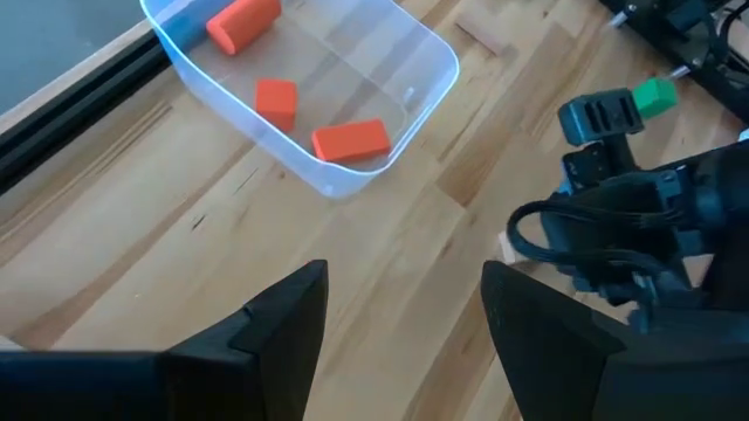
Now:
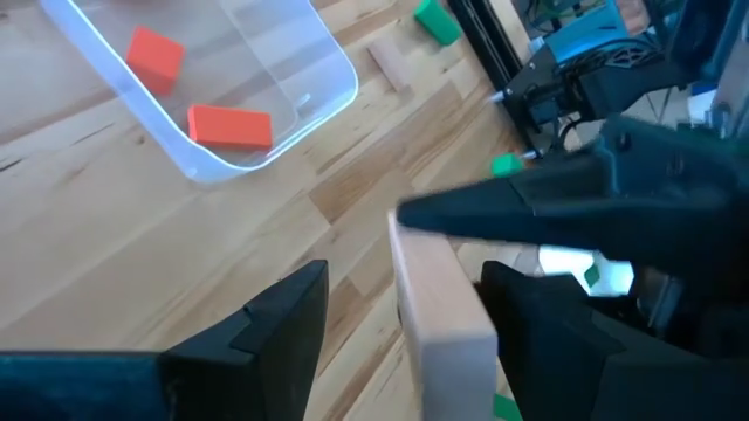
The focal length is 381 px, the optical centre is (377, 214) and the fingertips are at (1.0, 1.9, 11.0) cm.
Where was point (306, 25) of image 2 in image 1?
[393, 22]
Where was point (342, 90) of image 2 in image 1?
[443, 73]
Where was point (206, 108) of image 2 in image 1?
[326, 130]
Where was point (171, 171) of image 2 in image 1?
[311, 194]
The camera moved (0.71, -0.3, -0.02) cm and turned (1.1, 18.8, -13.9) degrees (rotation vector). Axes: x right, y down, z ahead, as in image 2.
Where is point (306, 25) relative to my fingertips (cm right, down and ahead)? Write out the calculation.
Same point in image 1: (393, 22)
Lens distortion: small
Without the rotation = (393, 22) rotated by (-1.1, -18.8, 13.9) degrees = (313, 22)
Parallax in x = 313 - 306 = 7 px, too small to triangulate
Depth by eye ≈ 30.5 cm
Right of the camera ≈ -5.8 cm
Down from the camera ≈ -15.3 cm
From the fingertips = (right, down, depth) - fingertips = (-5.8, -15.3, 30.5) - (1.0, 1.9, 11.0) = (-6.8, -17.2, 19.5) cm
Between the fingers? no
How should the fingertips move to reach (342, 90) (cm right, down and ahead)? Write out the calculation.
Same point in image 1: (443, 73)
Lens distortion: small
Without the rotation = (443, 73) rotated by (-1.1, -18.8, 13.9) degrees = (349, 88)
Parallax in x = 349 - 342 = 7 px, too small to triangulate
Depth by eye ≈ 32.2 cm
Right of the camera = (x - centre x) · depth / focal length = (342 - 377) · 32.2 / 381 = -3.0 cm
Down from the camera = (y - centre y) · depth / focal length = (90 - 214) · 32.2 / 381 = -10.5 cm
From the fingertips = (right, down, depth) - fingertips = (-3.0, -10.5, 32.2) - (1.0, 1.9, 11.0) = (-4.0, -12.4, 21.2) cm
Between the fingers? no
